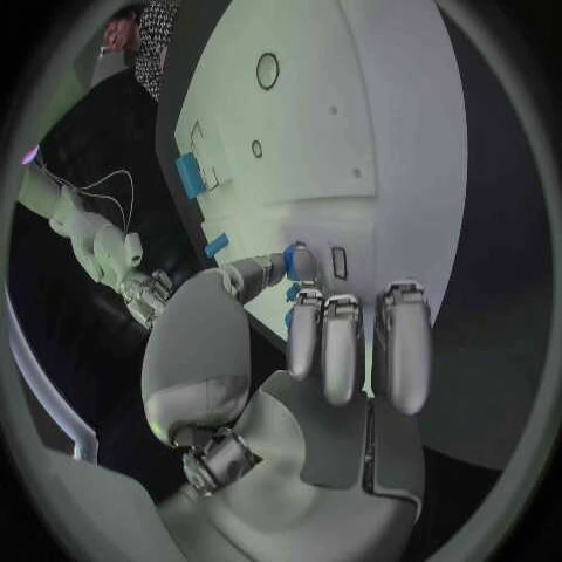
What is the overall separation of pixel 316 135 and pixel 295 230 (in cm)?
6.8

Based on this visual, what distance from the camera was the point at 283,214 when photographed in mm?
138

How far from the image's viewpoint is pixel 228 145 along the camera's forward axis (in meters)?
0.138

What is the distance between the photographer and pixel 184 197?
1.166ft

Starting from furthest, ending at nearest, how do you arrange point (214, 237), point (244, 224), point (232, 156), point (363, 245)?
point (214, 237), point (244, 224), point (232, 156), point (363, 245)

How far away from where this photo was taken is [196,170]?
201mm

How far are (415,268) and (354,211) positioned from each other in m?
0.051

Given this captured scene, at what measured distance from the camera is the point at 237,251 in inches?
9.47

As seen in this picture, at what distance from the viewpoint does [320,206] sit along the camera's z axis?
109 millimetres

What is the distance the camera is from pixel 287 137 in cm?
9.2

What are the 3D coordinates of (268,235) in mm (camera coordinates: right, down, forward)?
(-16, -39, 168)

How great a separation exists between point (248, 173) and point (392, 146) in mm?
124

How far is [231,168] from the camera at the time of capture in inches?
6.14

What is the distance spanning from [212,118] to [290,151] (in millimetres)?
113

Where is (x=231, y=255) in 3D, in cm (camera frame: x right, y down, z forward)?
(-9.1, -3.5, 26.2)

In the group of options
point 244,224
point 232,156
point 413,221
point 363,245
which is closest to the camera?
point 413,221

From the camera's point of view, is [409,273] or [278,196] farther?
[278,196]

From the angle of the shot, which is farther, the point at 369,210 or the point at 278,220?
the point at 278,220

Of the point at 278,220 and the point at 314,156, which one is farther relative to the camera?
the point at 278,220

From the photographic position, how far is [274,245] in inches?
6.61

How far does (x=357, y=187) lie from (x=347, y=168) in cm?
1.1

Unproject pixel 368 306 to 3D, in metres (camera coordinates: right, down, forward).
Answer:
(0.070, 0.017, 0.120)
